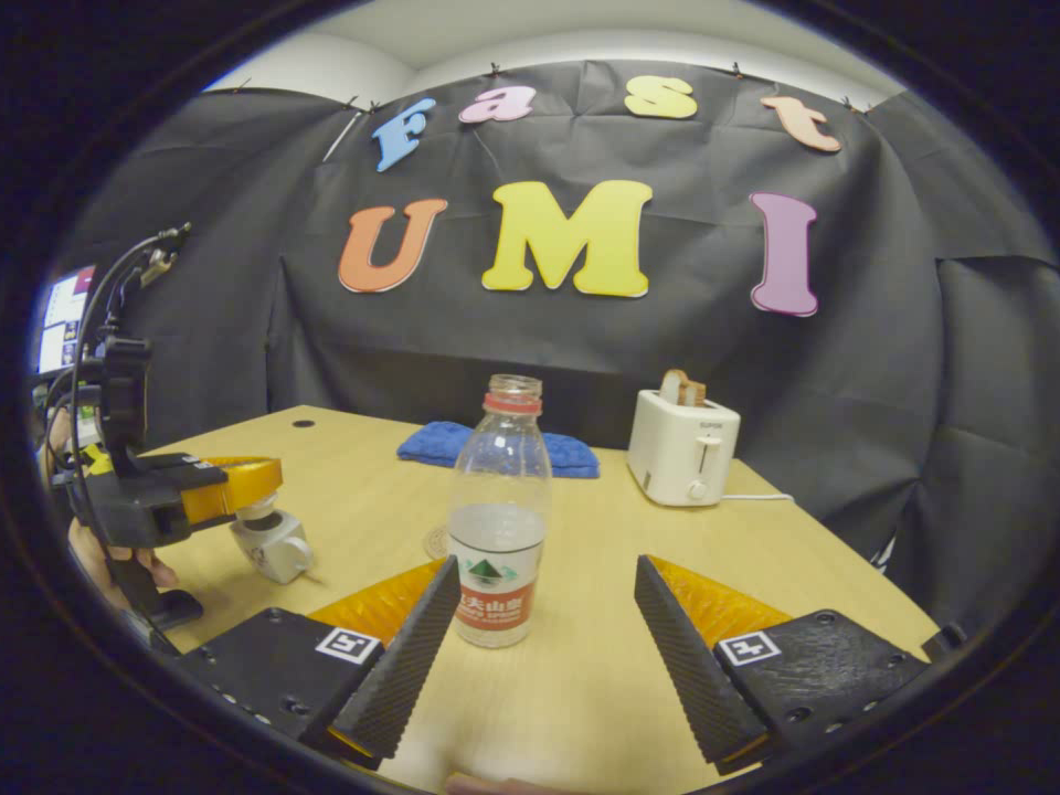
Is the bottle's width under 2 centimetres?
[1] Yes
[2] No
2
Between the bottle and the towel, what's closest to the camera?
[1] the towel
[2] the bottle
2
